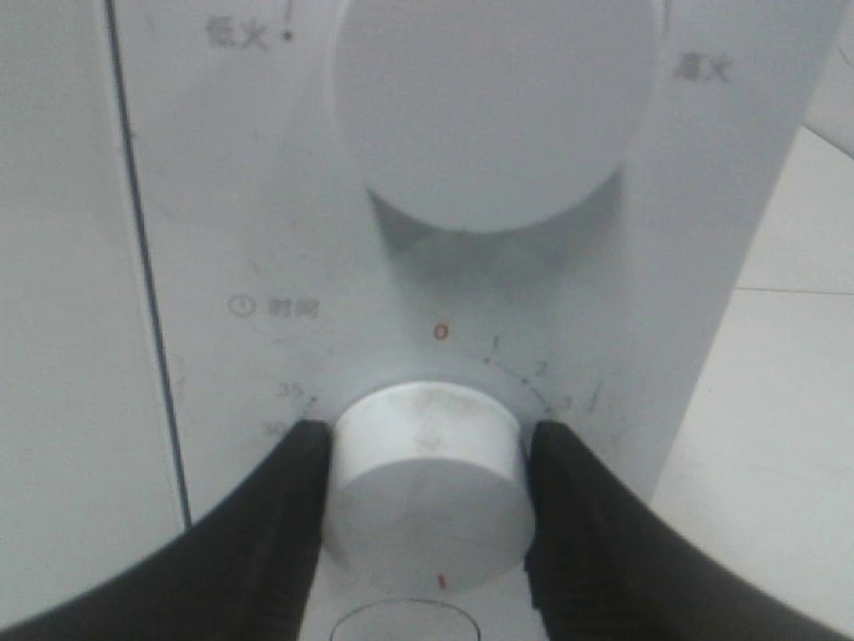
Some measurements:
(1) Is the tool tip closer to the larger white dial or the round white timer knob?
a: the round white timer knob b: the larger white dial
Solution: a
